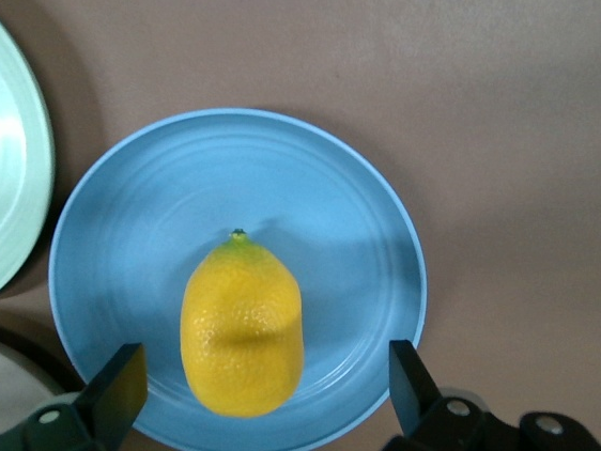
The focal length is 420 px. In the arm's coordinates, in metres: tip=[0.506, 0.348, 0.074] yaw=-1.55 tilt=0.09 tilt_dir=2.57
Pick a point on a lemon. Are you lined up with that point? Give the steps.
Lemon: pixel (242, 309)
Going straight down, the gripper lands at: (272, 328)
Error right in the picture ≈ -0.013 m
Error up in the picture ≈ 0.008 m
Picture right, in the arm's axes = (cos(yaw), sin(yaw)) = (cos(-1.55), sin(-1.55)) = (0.021, -1.000)
Picture up, in the arm's axes = (-sin(yaw), cos(yaw)) = (1.000, 0.021)
Move = error right × picture right + error up × picture up = -0.013 × (0.021, -1.000) + 0.008 × (1.000, 0.021) = (0.008, 0.013) m
Target = tip + move = (0.506, 0.348) + (0.008, 0.013) = (0.514, 0.361) m
Distance to move = √(0.008² + 0.013²) = 0.015 m
Lined up (within 0.02 m)? 0.015 < 0.02, so yes
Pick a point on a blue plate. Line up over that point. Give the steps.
Blue plate: pixel (199, 175)
Going straight down, the gripper lands at: (272, 328)
Error right in the picture ≈ -0.042 m
Error up in the picture ≈ 0.060 m
Picture right, in the arm's axes = (cos(yaw), sin(yaw)) = (cos(-1.55), sin(-1.55)) = (0.021, -1.000)
Picture up, in the arm's axes = (-sin(yaw), cos(yaw)) = (1.000, 0.021)
Move = error right × picture right + error up × picture up = -0.042 × (0.021, -1.000) + 0.060 × (1.000, 0.021) = (0.059, 0.043) m
Target = tip + move = (0.506, 0.348) + (0.059, 0.043) = (0.565, 0.391) m
Distance to move = √(0.059² + 0.043²) = 0.073 m
Lined up to begin with (within 0.02 m)? 0.073 ≥ 0.02, so no
